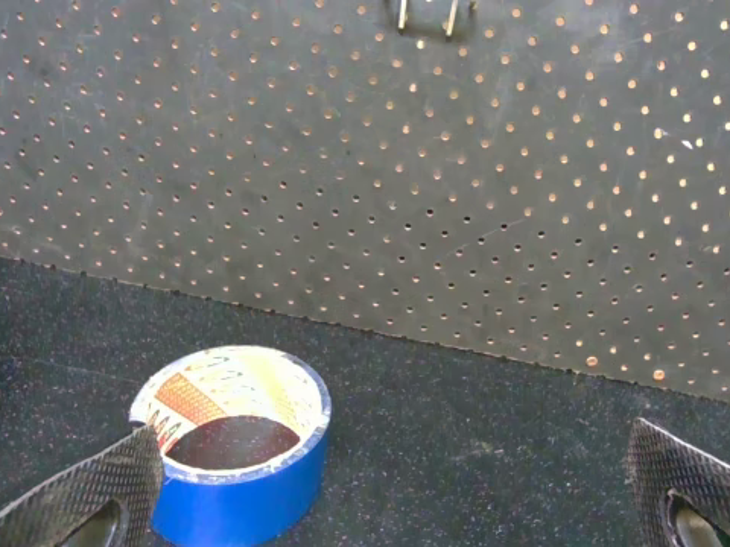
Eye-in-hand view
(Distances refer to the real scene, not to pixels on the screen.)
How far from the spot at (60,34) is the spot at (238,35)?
Roughly 119 millimetres.
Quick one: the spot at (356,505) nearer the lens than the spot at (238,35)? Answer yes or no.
yes
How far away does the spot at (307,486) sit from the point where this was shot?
246 millimetres or so.
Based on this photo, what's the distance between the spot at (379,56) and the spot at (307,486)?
Looks like 248 millimetres.
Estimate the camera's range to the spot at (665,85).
I'd estimate 283 millimetres.
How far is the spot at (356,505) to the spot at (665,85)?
Just about 295 millimetres.
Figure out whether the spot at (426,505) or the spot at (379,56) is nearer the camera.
I'd say the spot at (426,505).
